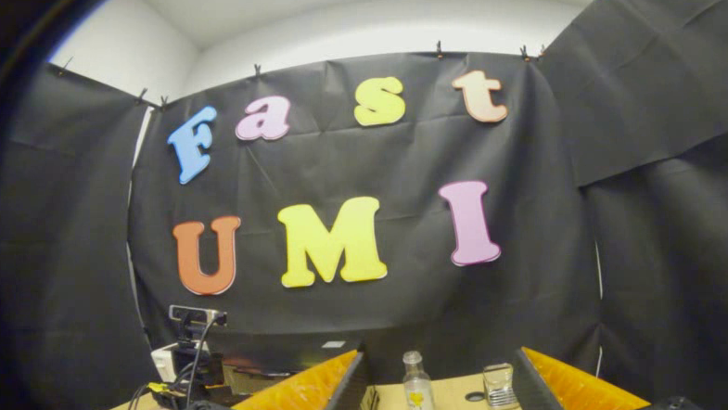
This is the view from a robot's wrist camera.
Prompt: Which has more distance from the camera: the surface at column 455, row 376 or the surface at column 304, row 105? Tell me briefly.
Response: The surface at column 304, row 105 is further away.

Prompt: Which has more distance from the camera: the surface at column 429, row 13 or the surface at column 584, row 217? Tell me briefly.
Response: The surface at column 429, row 13 is further away.

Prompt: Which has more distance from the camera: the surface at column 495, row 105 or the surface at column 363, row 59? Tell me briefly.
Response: The surface at column 363, row 59 is further away.

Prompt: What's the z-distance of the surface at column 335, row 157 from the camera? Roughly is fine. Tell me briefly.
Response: The camera is 1028 millimeters from the surface at column 335, row 157.

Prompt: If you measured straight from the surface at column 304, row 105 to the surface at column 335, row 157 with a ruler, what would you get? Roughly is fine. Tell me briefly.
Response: They're about 307 millimeters apart.

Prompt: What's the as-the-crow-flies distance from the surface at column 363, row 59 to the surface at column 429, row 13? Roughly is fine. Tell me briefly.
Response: Looks like 681 millimeters.

